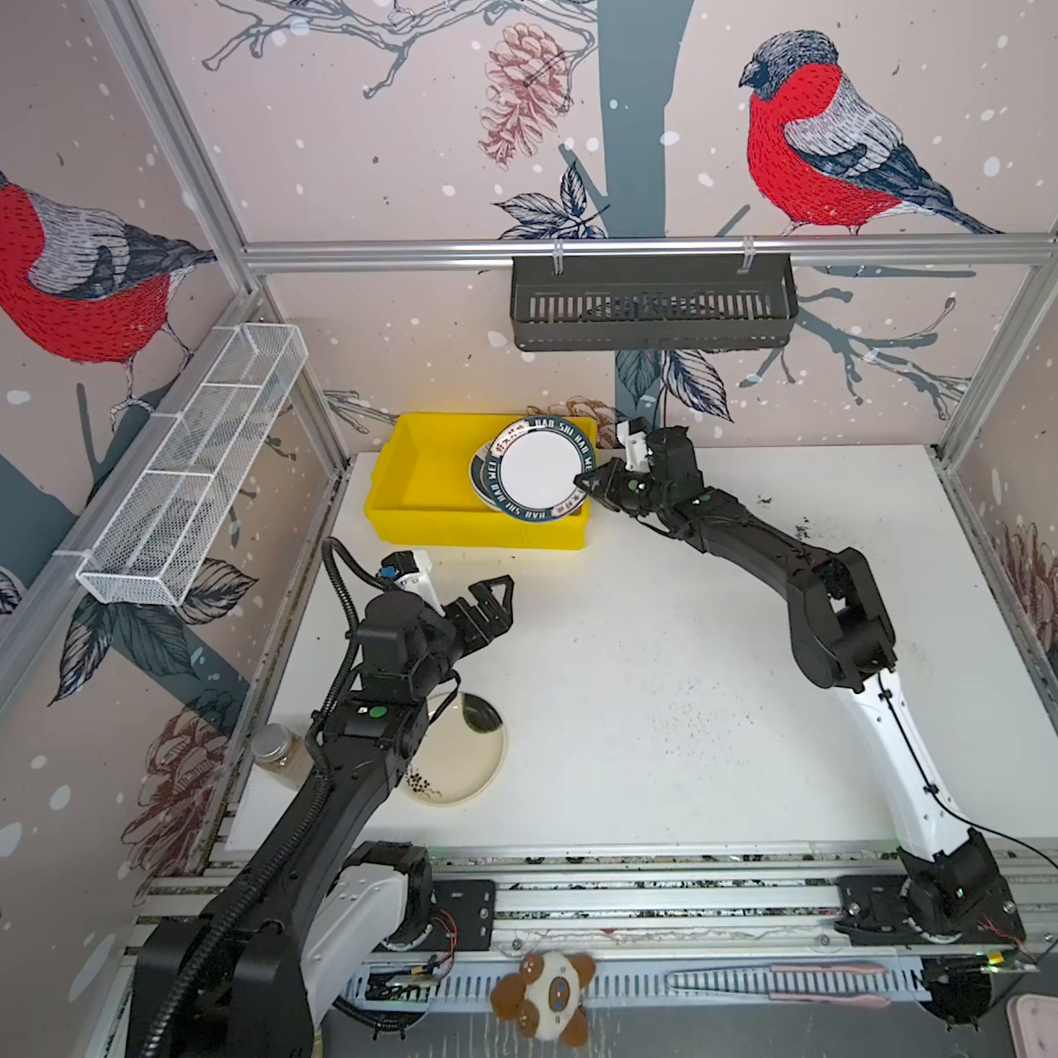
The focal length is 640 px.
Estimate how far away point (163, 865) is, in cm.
79.3
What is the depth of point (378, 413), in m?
1.230
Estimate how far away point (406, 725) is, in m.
0.611
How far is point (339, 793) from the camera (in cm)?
52.2
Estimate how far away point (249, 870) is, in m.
0.453
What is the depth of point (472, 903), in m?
0.746
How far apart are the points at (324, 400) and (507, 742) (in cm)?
72.5
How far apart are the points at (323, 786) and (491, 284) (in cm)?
78.3
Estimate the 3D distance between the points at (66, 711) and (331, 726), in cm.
32.1
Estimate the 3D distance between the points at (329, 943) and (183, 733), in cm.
46.8
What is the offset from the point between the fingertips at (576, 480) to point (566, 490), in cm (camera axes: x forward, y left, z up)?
0.3, 1.6, -1.7
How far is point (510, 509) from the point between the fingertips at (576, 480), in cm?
11.4
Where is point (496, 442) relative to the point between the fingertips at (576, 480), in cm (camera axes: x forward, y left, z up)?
2.1, 13.1, 6.3
